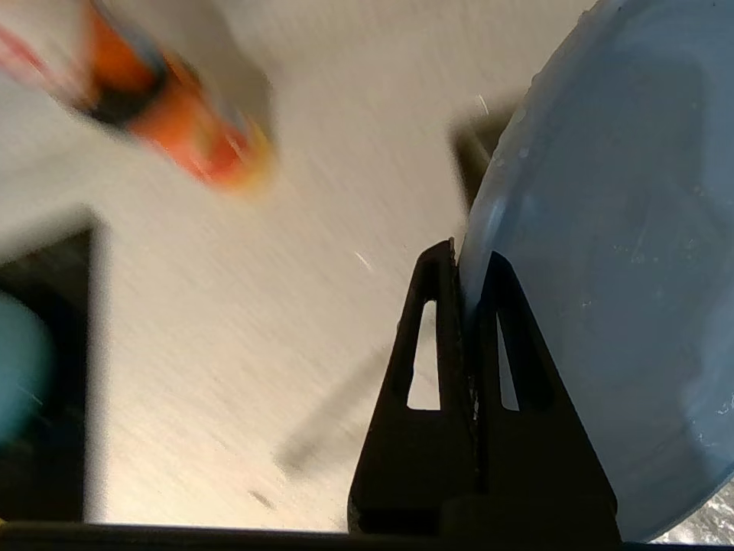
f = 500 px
sensor-to-surface at (34, 344) distance (centimeters): 38.0
larger camera distance the surface at (352, 404) or the surface at (39, 428): surface at (39, 428)
the surface at (251, 357) camera depth (centimeters): 32.7
estimated depth of the surface at (628, 406) (centimeters): 17.9
camera range gap the surface at (138, 367) over the surface at (596, 349) (centimeters): 19.8
